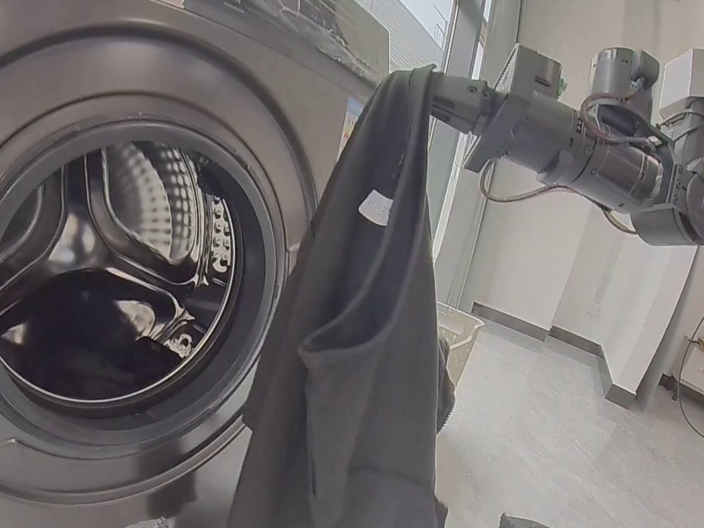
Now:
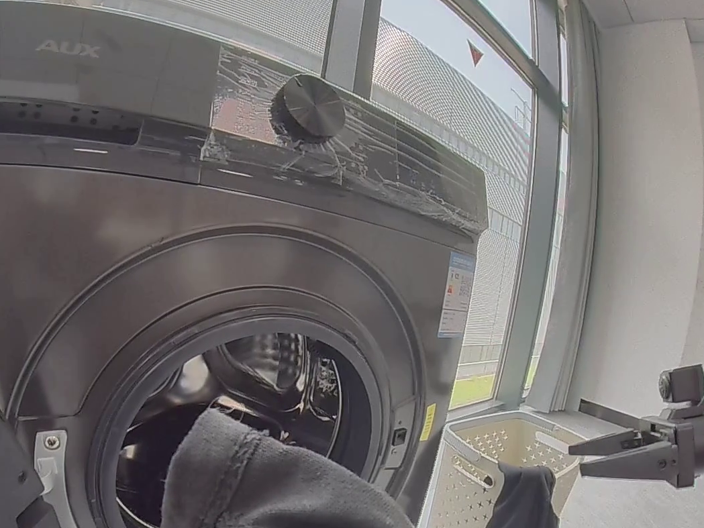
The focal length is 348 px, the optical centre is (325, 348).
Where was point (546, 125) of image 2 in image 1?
[463, 38]
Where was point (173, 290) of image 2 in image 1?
[58, 87]
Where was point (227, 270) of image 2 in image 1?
[114, 70]
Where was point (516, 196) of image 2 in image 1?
hidden
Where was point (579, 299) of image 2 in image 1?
[478, 206]
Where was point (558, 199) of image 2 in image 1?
hidden
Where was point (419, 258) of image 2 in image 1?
[316, 95]
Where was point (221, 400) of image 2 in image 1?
[110, 270]
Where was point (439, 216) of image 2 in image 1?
[338, 57]
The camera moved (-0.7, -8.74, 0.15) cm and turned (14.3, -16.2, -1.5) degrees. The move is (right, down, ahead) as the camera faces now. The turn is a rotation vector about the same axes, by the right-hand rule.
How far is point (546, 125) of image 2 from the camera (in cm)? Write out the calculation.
In image 1: (463, 38)
Lens distortion: too large to triangulate
Estimated depth ≈ 164.1 cm
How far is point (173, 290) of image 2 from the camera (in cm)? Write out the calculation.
In image 1: (58, 87)
Lens distortion: too large to triangulate
Estimated depth ≈ 24.3 cm
